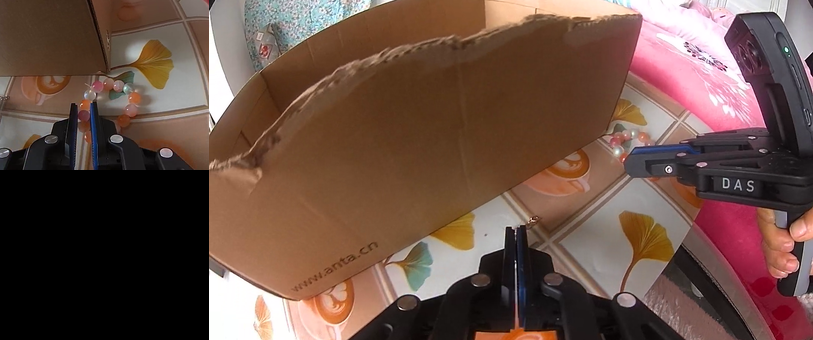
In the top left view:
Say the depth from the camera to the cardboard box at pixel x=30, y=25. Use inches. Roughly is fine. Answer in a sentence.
Measured from the camera, the cardboard box at pixel x=30, y=25 is 4 in away.
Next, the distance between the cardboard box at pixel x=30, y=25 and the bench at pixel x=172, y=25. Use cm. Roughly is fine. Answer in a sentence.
distance from the cardboard box at pixel x=30, y=25 to the bench at pixel x=172, y=25 is roughly 14 cm
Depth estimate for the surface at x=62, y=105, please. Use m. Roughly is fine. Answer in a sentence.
The distance from the camera to the surface at x=62, y=105 is 0.14 m.
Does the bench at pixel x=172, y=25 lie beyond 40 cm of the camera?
no
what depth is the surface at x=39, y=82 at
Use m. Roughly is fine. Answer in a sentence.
Measured from the camera, the surface at x=39, y=82 is 0.16 m away.
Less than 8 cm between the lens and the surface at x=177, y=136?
no
